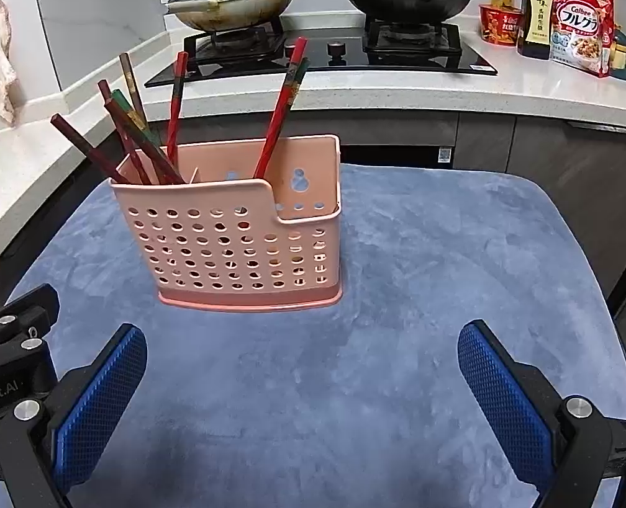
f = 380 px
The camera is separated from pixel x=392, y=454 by 25.5 centimeters.
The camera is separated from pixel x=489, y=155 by 68.8 centimeters.
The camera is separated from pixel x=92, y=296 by 37.7 centimeters.
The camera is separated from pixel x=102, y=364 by 8.9 centimeters.
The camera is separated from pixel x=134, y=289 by 38.4 centimeters.
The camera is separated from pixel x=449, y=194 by 47.8 centimeters.
